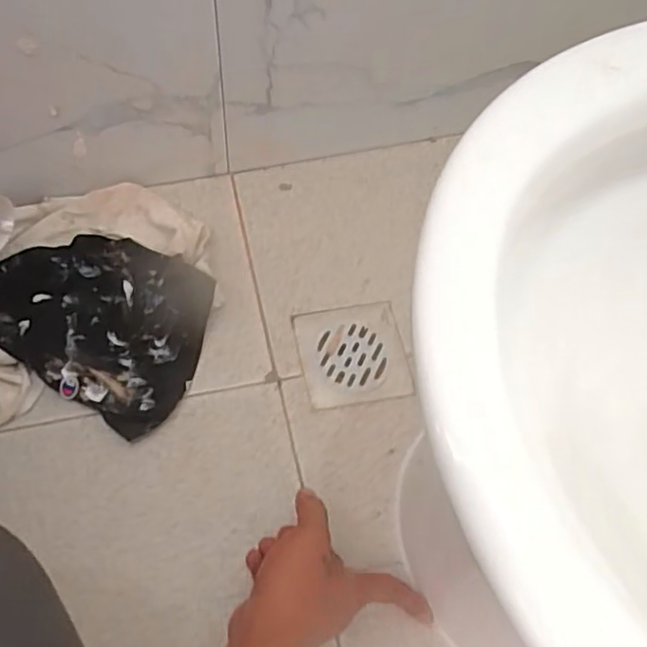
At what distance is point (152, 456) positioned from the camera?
55.4 centimetres

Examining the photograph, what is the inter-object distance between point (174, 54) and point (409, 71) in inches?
9.52

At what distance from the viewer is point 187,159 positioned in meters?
0.656

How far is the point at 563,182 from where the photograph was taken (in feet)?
0.976

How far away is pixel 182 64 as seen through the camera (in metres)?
0.545

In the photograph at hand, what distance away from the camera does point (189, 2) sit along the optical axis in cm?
48.7

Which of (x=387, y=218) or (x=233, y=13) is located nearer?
(x=233, y=13)

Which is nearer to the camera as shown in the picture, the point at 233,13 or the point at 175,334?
the point at 233,13

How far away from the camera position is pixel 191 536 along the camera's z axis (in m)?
0.530

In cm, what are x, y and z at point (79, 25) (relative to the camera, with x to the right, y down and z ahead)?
(-20.0, -24.5, 47.3)

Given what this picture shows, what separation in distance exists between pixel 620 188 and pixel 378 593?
0.333 metres

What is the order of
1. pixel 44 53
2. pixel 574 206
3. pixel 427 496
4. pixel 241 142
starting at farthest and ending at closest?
pixel 241 142
pixel 427 496
pixel 44 53
pixel 574 206

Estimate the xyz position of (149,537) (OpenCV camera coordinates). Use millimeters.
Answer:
(-148, 180, 526)

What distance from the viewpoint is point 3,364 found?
1.791 feet

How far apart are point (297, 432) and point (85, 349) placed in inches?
8.44

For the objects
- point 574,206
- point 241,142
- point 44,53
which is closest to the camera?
point 574,206

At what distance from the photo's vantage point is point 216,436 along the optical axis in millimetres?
569

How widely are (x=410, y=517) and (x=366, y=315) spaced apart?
191mm

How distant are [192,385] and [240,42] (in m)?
0.321

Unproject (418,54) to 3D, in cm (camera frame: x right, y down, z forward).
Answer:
(9.3, -26.9, 61.4)

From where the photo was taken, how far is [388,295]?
640 millimetres

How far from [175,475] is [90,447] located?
3.20 inches

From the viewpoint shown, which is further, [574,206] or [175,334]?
[175,334]
